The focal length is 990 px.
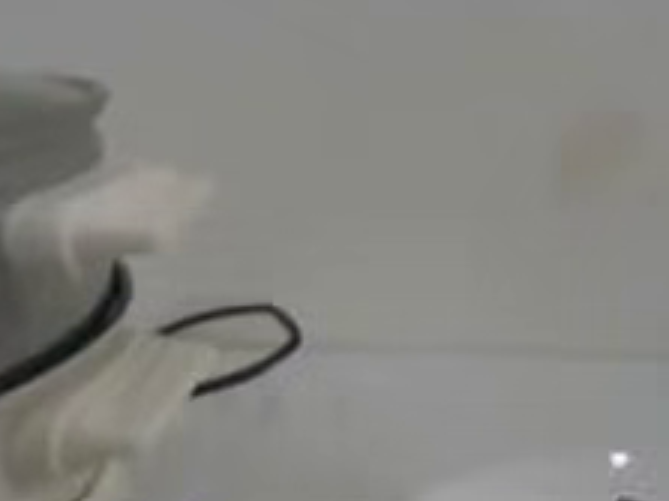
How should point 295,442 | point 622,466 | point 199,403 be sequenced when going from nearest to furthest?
point 622,466 → point 295,442 → point 199,403

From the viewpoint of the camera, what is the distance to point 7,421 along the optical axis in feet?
0.93

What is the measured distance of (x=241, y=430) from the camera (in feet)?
1.94

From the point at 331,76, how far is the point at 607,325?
0.845 feet

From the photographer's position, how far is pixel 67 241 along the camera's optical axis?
0.28 metres

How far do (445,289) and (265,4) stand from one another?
0.23 meters

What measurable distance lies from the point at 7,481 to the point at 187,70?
1.385 feet

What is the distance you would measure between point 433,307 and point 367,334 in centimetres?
5.2

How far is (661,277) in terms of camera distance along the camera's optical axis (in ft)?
2.21

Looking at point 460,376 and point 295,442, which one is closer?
point 295,442

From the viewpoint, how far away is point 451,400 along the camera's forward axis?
62.1 cm

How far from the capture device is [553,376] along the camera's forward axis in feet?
2.14

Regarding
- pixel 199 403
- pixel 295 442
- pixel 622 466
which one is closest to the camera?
pixel 622 466

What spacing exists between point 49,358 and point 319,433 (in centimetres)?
29.9

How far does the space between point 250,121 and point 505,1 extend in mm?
184

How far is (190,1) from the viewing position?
656mm

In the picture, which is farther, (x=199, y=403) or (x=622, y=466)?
(x=199, y=403)

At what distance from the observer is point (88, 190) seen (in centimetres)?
30.2

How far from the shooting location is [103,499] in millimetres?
360

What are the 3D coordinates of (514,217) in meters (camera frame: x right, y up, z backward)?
(0.123, 0.022, -0.673)

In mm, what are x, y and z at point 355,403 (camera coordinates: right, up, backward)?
(14, -97, -621)

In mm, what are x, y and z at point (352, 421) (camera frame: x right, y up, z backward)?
(11, -104, -598)

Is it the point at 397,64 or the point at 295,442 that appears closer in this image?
the point at 295,442
